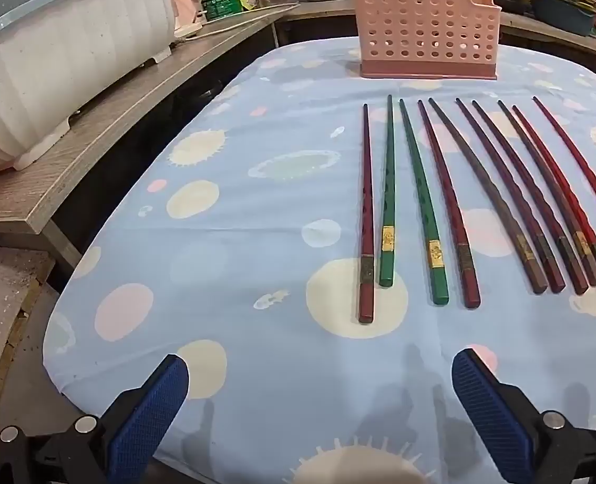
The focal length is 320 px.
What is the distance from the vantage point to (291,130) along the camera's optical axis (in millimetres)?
300

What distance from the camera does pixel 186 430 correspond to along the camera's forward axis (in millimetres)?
134

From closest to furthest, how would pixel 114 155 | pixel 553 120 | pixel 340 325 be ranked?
1. pixel 340 325
2. pixel 553 120
3. pixel 114 155

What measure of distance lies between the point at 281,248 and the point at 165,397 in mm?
125

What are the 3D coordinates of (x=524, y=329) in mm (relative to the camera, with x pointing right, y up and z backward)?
(116, -44, -131)

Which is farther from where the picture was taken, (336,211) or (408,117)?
(408,117)

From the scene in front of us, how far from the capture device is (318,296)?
17.3cm

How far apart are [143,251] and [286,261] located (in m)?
0.12

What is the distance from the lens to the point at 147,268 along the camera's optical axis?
215 millimetres

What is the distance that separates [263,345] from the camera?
15.9 cm

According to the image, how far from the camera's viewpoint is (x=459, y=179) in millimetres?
213

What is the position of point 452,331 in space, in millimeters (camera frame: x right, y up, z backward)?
(76, -44, -142)

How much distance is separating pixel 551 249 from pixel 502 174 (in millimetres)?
75

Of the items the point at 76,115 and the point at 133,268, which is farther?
the point at 76,115

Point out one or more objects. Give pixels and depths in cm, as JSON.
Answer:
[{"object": "blue patterned tablecloth", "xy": [263, 212], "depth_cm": 22.8}, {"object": "wooden shelf", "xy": [53, 180], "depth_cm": 22.0}, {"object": "pink perforated utensil holder", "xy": [424, 31], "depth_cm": 30.5}]

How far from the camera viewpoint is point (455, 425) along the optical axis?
11.2 cm

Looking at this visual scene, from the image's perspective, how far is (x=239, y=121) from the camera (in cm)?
33.9
